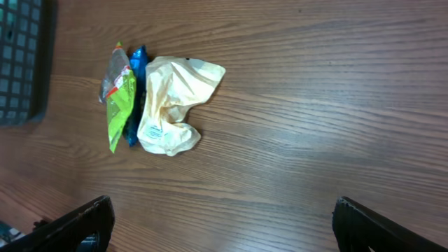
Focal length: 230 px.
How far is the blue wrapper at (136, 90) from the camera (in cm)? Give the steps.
Real size: about 18.3 cm
Edge pixels: (131, 146), (140, 47)
Size in the image = sqrt((140 - 131)^2 + (146 - 47)^2) = 99 px
Distance = focal length * real size / size in the image = 230 * 18.3 / 99 = 42.5 cm
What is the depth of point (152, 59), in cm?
46.0
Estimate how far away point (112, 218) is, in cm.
9.7
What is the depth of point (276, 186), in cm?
35.1
